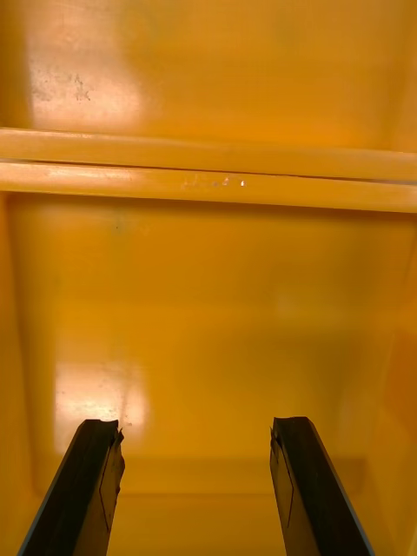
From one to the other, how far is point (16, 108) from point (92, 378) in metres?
0.205

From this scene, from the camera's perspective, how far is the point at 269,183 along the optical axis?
179mm

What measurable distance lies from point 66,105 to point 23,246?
0.337 ft

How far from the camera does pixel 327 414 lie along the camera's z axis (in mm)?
296

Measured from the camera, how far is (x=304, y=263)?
0.846ft

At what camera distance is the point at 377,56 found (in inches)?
8.78

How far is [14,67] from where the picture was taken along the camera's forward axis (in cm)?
21.7

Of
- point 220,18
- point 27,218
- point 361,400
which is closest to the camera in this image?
point 220,18

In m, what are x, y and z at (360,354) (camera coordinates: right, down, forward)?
(0.133, 0.070, 0.281)

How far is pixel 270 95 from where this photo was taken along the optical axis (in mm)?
227

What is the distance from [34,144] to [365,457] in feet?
1.178

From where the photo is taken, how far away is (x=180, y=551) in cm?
27.0

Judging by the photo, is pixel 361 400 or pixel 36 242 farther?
pixel 361 400

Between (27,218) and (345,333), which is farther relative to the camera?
(345,333)

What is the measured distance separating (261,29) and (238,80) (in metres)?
0.033

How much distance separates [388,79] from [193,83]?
13.2 cm

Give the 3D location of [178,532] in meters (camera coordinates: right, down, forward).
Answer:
(-0.018, 0.221, 0.283)

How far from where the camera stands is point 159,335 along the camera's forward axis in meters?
0.269

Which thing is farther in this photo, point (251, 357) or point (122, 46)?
point (251, 357)

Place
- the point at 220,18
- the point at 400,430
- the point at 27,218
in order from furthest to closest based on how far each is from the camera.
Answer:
the point at 400,430, the point at 27,218, the point at 220,18

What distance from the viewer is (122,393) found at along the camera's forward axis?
0.282 metres

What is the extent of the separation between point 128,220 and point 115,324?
3.22 inches

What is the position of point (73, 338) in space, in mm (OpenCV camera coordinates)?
(-99, 54, 267)
